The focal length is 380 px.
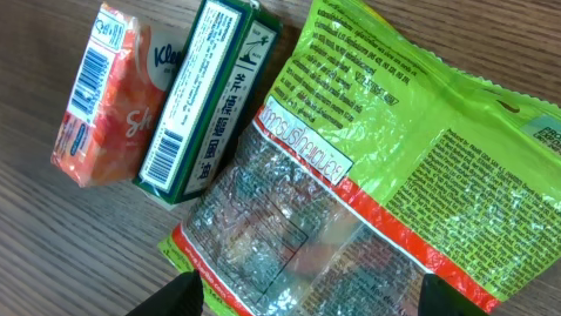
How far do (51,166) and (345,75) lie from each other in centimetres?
19.7

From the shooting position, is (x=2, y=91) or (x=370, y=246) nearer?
(x=370, y=246)

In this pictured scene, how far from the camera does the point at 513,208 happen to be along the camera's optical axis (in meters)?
0.13

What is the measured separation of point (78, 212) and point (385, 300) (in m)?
0.19

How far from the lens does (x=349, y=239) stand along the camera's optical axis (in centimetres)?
15.3

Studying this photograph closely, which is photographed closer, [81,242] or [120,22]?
[120,22]

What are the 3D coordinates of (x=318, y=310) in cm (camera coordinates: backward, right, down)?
(-15.8, 1.6, 6.3)

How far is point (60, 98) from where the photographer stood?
238 mm

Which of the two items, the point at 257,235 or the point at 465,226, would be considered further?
the point at 257,235

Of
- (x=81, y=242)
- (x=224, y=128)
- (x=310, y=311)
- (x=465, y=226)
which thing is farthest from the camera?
(x=81, y=242)

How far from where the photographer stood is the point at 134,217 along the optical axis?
225mm

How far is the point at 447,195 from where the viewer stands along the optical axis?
0.14 metres

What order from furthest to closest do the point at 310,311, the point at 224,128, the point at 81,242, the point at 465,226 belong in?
the point at 81,242
the point at 224,128
the point at 310,311
the point at 465,226

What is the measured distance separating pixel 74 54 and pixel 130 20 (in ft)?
0.34

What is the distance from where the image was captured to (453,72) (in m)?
0.12

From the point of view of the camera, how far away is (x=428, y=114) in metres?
0.14

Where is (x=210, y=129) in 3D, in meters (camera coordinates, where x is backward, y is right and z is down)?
(-0.173, -0.031, -0.013)

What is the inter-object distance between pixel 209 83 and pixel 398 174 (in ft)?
0.28

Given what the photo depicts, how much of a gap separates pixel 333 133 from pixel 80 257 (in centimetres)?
18.4

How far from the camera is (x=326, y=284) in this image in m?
0.16

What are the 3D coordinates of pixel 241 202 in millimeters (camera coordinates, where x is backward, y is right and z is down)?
(-173, -17, 20)

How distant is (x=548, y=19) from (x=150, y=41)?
0.16 metres

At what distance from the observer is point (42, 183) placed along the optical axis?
25.0cm
